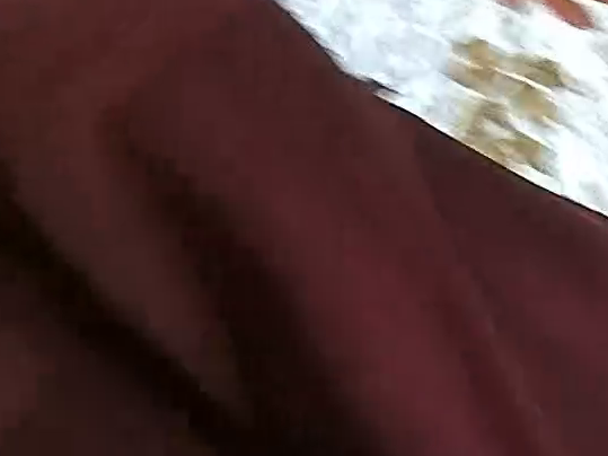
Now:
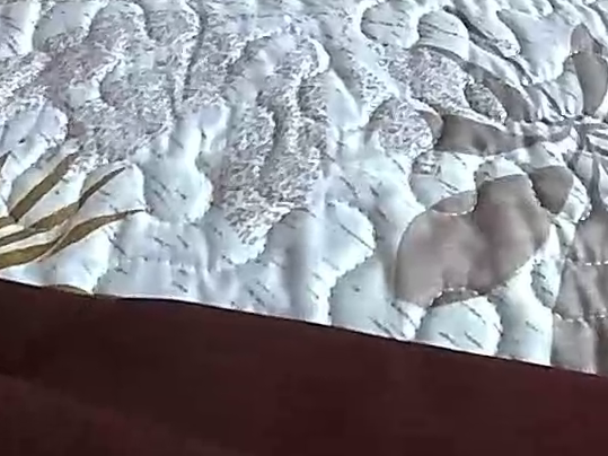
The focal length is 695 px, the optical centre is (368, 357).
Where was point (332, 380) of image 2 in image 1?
out of view
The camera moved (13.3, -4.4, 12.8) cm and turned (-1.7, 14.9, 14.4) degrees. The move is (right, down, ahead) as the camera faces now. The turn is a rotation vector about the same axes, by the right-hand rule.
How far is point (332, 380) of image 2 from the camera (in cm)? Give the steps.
Match in image 1: out of view, so can't triangulate
Depth ≈ 13.1 cm
